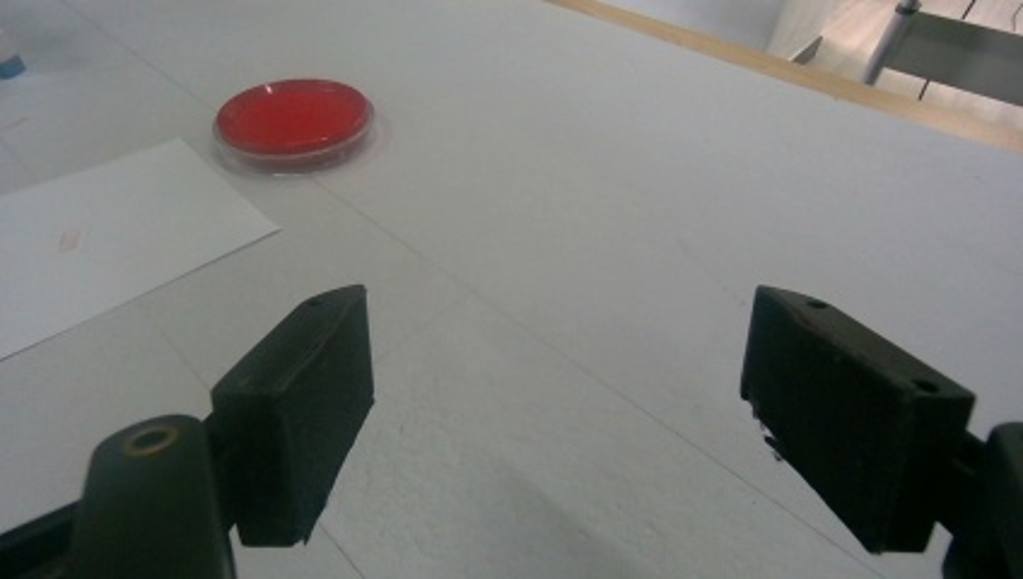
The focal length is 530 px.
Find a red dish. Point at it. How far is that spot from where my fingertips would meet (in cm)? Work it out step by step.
Where the fingertips would meet: at (552, 319), depth ≈ 11.2 cm
Red dish: at (293, 124), depth ≈ 26.4 cm
Forward = object depth − fingertip depth = 26.4 − 11.2 = 15.2 cm
Right of the fingertips ≈ -11.9 cm
Down from the fingertips ≈ -9.0 cm
Straight-line distance = √(forward² + right² + down²) = √(15.2² + (-11.9)² + (-9.0)²) = 21.3 cm
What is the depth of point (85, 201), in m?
0.235
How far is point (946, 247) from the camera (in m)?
0.239
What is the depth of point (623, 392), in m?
0.177
